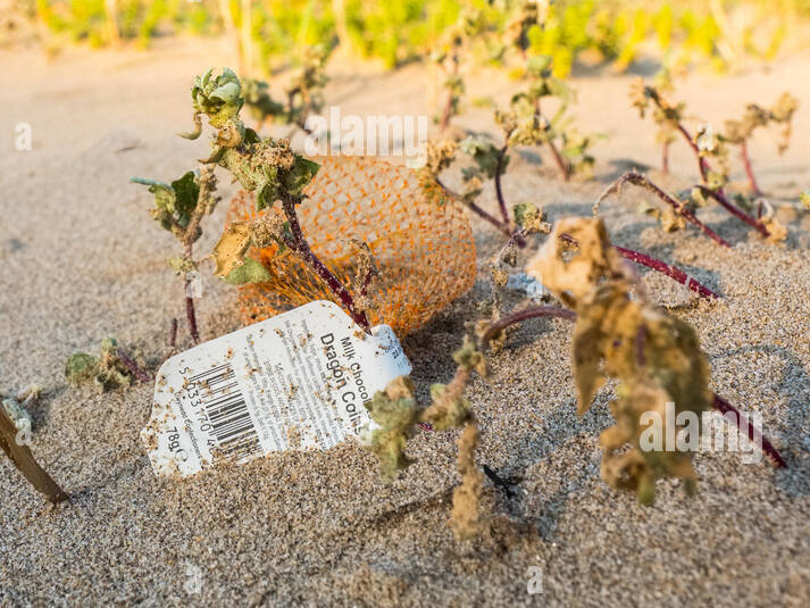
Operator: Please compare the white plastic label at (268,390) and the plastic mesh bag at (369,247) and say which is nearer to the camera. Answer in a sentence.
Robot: Out of the white plastic label at (268,390) and the plastic mesh bag at (369,247), closest to the camera is the white plastic label.
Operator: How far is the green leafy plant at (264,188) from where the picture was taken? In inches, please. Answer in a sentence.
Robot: In this image, the depth of the green leafy plant at (264,188) is roughly 11.1 inches.
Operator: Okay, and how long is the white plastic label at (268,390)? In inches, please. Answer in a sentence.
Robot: From one end to the other, the white plastic label at (268,390) is roughly 2.6 inches.
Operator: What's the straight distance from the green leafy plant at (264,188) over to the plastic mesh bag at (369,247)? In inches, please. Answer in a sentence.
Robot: A straight line from the green leafy plant at (264,188) to the plastic mesh bag at (369,247) would be 2.7 inches long.
